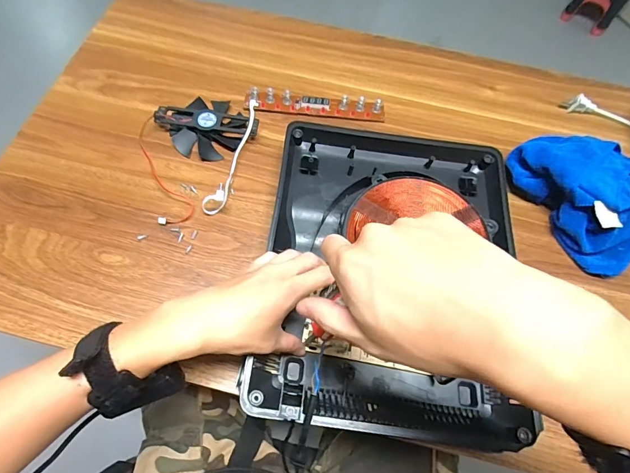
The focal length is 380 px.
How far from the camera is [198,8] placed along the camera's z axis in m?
0.660

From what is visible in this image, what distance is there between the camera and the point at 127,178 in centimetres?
49.2

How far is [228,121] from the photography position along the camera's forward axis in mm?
545

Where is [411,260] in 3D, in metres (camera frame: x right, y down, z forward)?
(0.048, 0.012, 0.195)

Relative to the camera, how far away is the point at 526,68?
681 mm

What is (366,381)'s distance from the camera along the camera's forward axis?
396 mm

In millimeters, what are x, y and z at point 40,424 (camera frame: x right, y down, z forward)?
(-194, 133, 258)

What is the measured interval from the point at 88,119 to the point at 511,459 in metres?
0.659

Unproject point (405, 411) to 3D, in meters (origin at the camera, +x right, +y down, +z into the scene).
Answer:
(0.089, 0.175, 0.387)

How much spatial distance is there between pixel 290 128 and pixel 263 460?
446 millimetres

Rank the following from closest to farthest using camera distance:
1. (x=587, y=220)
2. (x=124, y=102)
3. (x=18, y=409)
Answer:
(x=18, y=409), (x=587, y=220), (x=124, y=102)

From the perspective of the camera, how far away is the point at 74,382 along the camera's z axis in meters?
0.267

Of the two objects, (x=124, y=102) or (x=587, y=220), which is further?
(x=124, y=102)

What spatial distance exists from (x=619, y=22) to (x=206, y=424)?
2789 millimetres

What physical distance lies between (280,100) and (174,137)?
163 mm

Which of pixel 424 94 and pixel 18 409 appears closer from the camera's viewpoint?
pixel 18 409

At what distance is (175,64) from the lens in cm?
58.6

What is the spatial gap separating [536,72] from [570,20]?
191.0 cm

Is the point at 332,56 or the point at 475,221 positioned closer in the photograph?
the point at 475,221

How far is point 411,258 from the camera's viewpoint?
0.196 m

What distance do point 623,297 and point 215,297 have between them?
1.614 ft

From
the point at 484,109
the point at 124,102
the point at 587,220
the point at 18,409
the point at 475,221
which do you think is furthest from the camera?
the point at 484,109

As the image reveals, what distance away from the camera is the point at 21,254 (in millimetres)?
431
